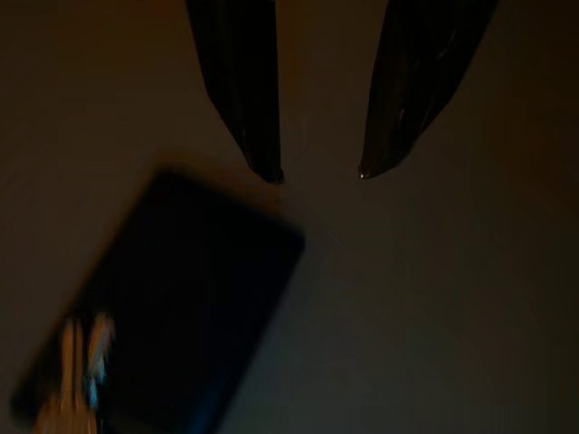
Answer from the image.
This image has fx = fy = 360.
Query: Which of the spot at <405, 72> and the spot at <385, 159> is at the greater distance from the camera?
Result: spot at <385, 159>
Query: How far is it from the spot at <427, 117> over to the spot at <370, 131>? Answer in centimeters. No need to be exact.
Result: 2
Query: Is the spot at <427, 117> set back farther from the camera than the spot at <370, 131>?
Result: no
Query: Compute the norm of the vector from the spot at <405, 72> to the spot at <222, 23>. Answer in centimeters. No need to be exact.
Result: 3
